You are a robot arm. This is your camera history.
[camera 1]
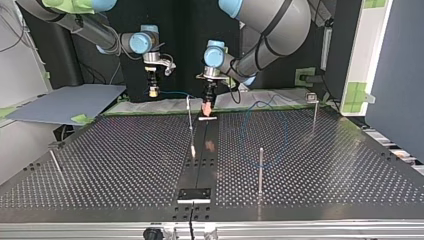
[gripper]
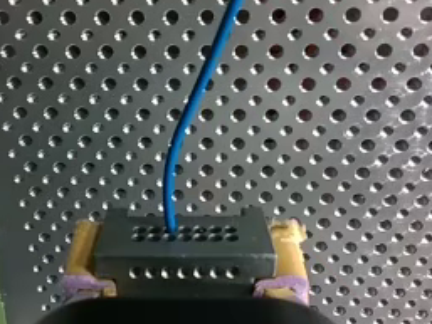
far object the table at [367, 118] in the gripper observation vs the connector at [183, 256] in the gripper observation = table
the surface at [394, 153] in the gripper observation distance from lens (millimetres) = 326
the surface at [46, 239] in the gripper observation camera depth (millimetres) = 370
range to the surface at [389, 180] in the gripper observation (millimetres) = 335
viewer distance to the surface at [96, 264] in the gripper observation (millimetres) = 112
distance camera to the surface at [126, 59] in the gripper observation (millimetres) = 301
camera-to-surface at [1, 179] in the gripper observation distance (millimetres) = 343
